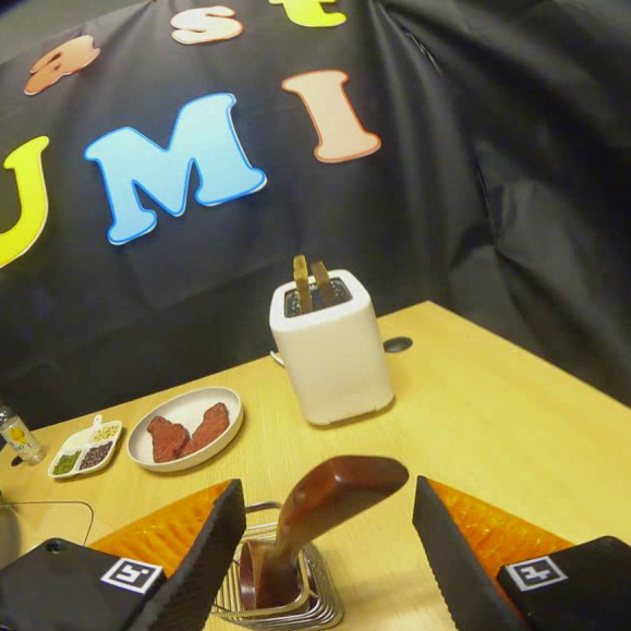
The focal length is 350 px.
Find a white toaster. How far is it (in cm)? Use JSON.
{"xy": [328, 339], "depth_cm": 36.8}
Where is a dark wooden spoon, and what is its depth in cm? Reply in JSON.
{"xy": [265, 581], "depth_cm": 13.8}
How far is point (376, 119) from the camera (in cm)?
66.5
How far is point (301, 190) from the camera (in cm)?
67.9
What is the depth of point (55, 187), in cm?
52.3
